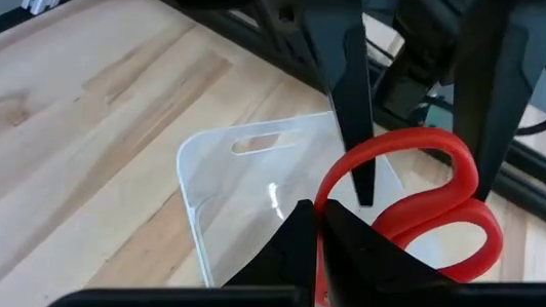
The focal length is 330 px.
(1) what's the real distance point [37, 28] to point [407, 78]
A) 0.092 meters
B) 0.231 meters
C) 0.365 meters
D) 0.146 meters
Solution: C)
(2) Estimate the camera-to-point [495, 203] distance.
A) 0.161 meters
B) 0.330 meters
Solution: B)
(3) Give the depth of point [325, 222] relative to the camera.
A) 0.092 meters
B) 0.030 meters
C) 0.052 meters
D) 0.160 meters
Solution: A)
